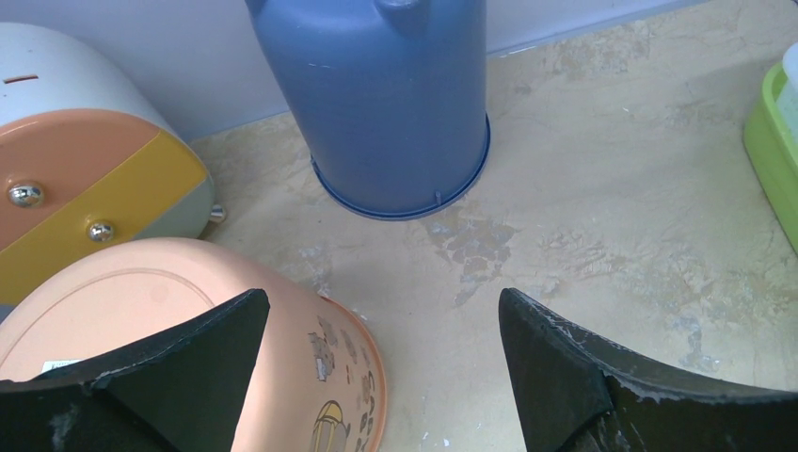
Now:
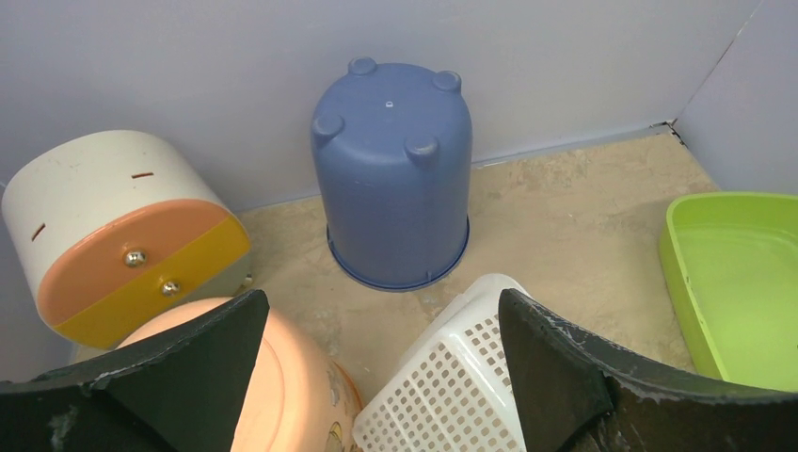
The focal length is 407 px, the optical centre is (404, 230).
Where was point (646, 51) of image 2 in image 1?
out of view
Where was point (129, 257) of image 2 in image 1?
[15, 193]
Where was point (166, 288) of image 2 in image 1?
[93, 232]
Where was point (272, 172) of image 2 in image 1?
[236, 79]
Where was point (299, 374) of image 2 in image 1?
hidden
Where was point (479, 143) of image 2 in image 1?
[502, 21]
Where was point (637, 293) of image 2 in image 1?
[719, 207]
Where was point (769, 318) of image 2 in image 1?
out of view
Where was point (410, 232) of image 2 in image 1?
[403, 138]
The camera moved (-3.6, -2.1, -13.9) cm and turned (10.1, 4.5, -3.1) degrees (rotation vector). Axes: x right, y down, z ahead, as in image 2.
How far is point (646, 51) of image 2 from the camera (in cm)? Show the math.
Same point in image 1: out of view, so can't triangulate
Depth by eye ≈ 67.5 cm
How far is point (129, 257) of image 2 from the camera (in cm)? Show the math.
Same point in image 1: (15, 193)
Lens distortion: small
With the camera's turn undone = (15, 193) rotated by (-10.1, -4.5, 3.1) degrees = (-48, 241)
Shift in x = -48 - 129 = -177 px
Pixels from centre = -48 - 404 = -452 px
Depth = (focal length × move right - pixels from centre × move ahead) / shift = (407 × (-3.6) - (-452) × (-13.9)) / (-177) = (-1465.2 - 6282.8) / (-177) = -7748 / (-177) = 43.8 cm
